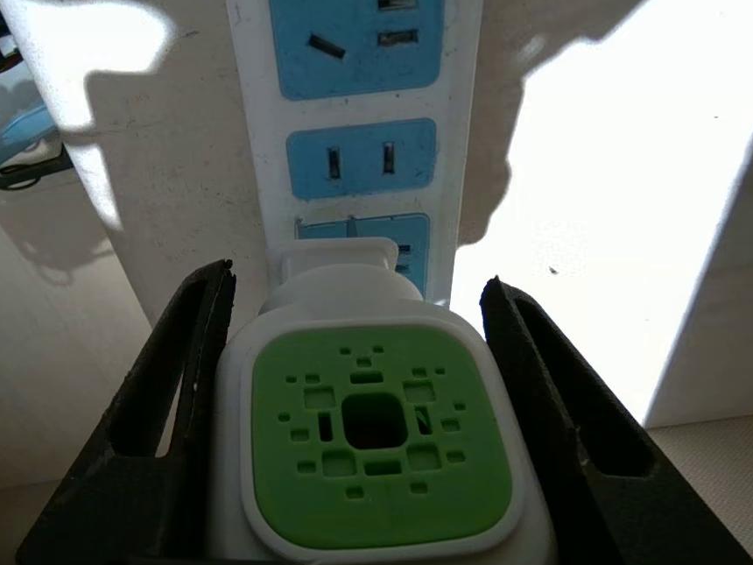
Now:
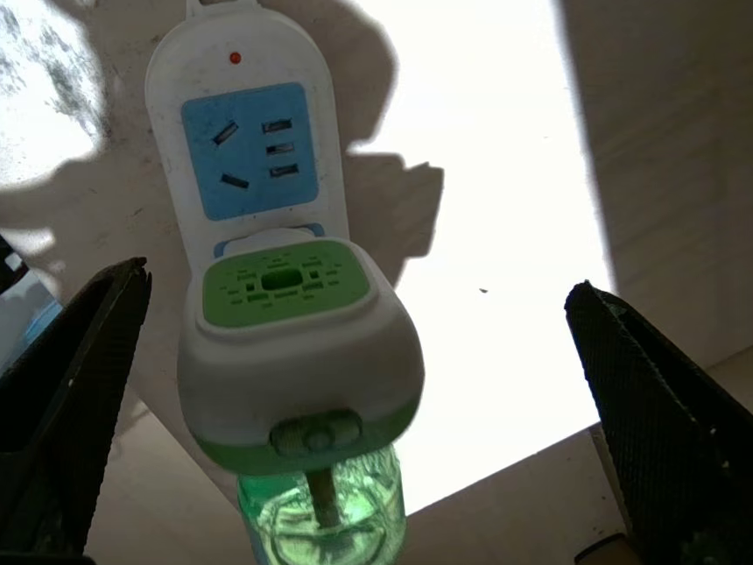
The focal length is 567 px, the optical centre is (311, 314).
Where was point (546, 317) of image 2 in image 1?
[605, 321]
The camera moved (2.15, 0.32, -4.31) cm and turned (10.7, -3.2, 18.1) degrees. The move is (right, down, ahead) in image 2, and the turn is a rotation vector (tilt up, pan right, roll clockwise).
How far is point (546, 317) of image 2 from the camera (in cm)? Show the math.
In image 1: (605, 321)
Lens distortion: small
Corrected for the turn = (605, 321) rotated by (-10.7, 3.2, -18.1) degrees = (651, 327)
Disparity in x = 651 - 546 = 105 px
Pixels from centre = 651 - 311 = 340 px
Depth = (focal length * move right - pixels from centre * move ahead) / disparity = (567 * 2.15 - 340 * (-4.31)) / 105 = (1219.05 - (-1465.4)) / 105 = 2684.45 / 105 = 25.6 cm
